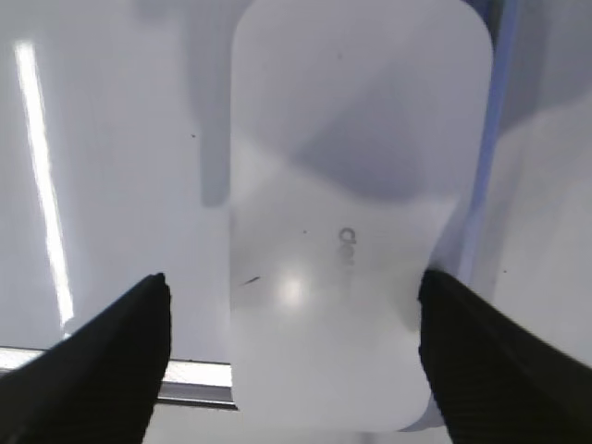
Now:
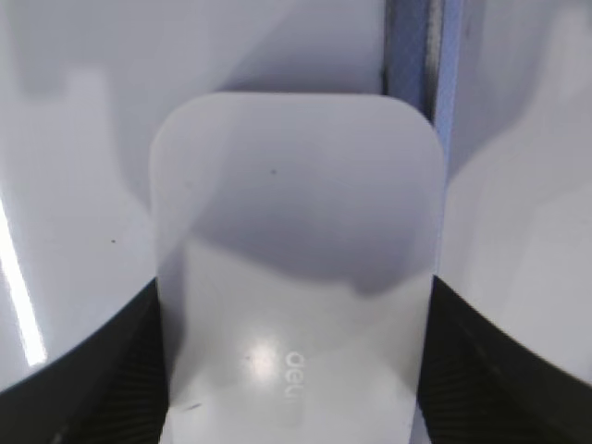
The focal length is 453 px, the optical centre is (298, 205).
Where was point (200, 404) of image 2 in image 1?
[258, 277]
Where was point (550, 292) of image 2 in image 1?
out of view
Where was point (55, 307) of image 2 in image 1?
[135, 197]
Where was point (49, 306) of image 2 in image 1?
[131, 195]
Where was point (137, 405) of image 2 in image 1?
on the gripper
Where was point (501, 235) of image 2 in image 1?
[562, 183]
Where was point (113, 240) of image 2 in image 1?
[195, 138]
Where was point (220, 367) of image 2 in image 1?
[284, 242]
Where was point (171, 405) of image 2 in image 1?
[235, 274]
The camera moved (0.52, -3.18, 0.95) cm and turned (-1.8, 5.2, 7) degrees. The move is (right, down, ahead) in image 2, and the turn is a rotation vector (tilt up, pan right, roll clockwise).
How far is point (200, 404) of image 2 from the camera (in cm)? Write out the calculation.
Same point in image 1: (258, 277)
Lens distortion: small
Without the rotation = (258, 277) rotated by (1.8, -5.2, -7) degrees = (225, 270)
Disparity in y = 270 - 404 = -134 px
Pixels from centre = 270 - 205 = 65 px
Depth = (focal length * move down - pixels from centre * move ahead) / disparity = (453 * (-3.18) - 65 * 0.95) / (-134) = (-1440.54 - 61.75) / (-134) = -1502.29 / (-134) = 11.2 cm
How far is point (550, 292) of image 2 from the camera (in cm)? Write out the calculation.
Same point in image 1: out of view, so can't triangulate
Estimated depth ≈ 16.0 cm
